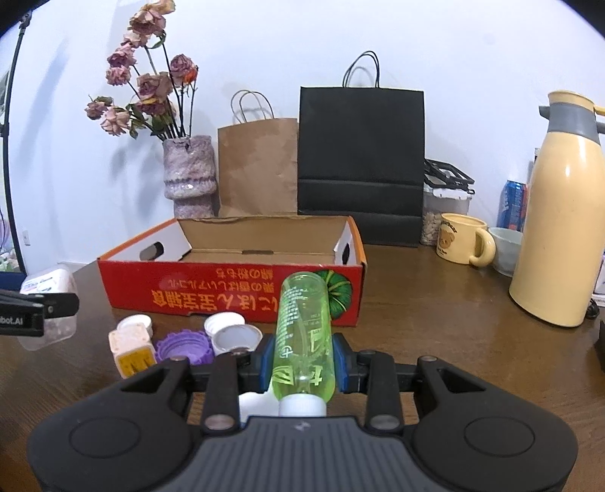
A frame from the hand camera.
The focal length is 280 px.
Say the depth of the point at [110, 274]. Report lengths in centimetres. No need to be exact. 30 centimetres.
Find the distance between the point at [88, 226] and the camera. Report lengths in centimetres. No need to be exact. 85 centimetres.
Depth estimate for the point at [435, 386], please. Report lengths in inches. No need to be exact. 3 inches.
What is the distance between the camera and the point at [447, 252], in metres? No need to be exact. 0.48 metres.
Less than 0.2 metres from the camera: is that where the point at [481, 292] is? No.
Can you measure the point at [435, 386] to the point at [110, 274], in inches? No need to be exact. 14 inches.
